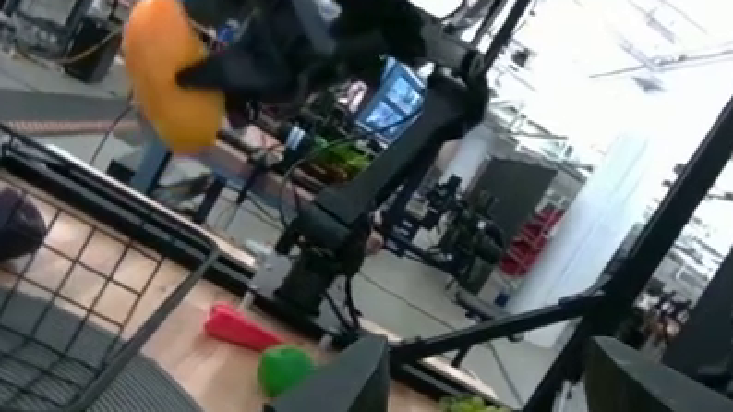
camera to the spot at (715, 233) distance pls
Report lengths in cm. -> 424.3 centimetres
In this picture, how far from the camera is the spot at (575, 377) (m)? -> 0.753 metres
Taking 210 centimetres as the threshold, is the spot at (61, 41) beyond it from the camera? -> yes
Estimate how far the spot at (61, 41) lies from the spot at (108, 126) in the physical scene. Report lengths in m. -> 0.971 metres
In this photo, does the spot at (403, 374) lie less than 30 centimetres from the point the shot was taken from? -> no
